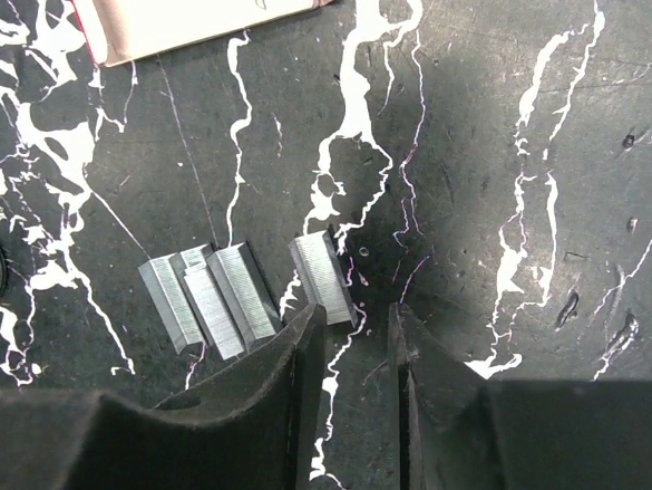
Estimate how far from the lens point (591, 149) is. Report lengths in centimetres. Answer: 13.8
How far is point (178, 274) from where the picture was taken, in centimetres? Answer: 17.5
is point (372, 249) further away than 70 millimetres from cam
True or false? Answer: True
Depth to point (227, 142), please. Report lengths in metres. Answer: 0.162
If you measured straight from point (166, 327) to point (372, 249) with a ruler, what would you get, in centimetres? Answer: 8.1
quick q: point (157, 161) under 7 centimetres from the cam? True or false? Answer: False
